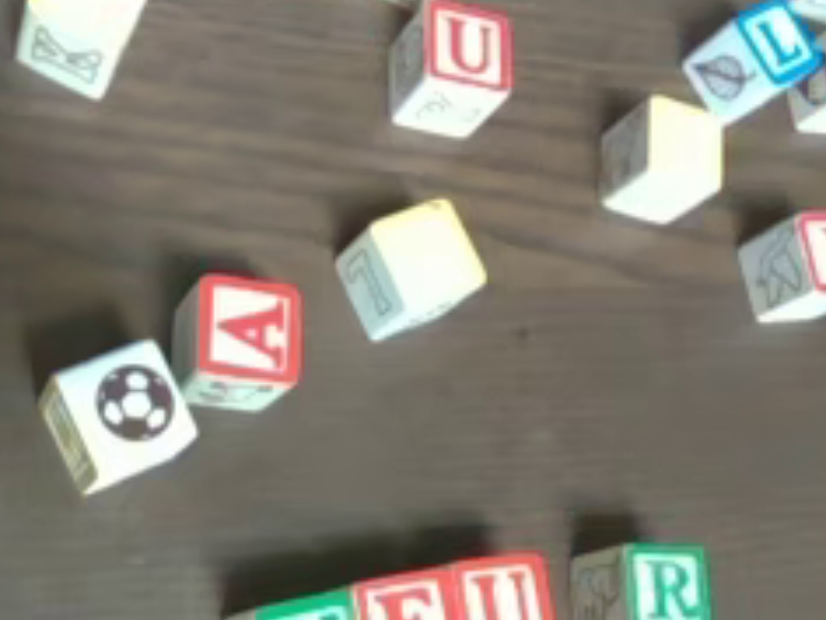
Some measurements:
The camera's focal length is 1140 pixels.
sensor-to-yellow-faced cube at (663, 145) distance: 15 in
